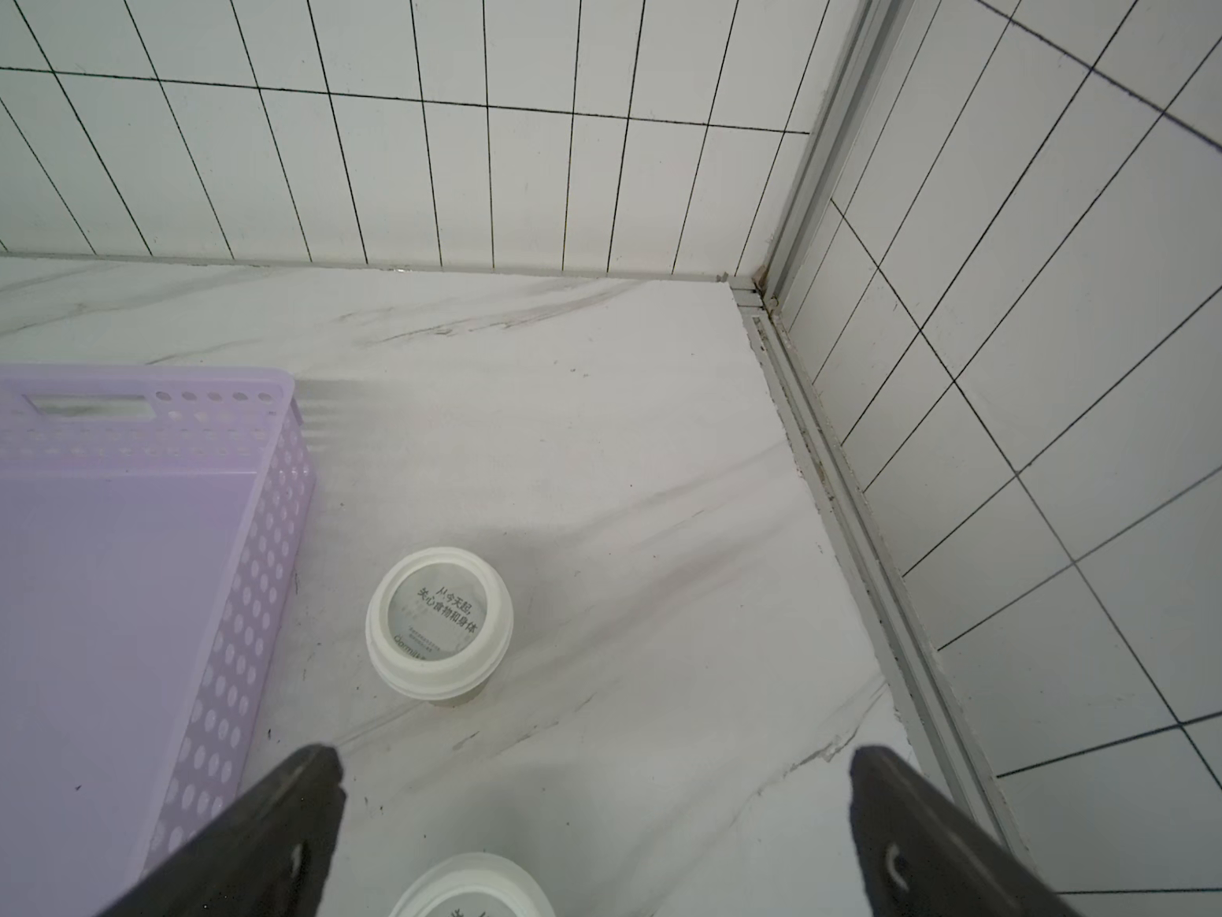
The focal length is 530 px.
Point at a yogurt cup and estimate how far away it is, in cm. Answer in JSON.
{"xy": [439, 618], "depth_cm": 27.0}
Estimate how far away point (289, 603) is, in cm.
33.1
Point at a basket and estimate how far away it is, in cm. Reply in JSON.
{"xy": [83, 506], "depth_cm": 34.9}
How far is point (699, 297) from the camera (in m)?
0.563
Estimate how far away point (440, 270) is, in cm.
56.8
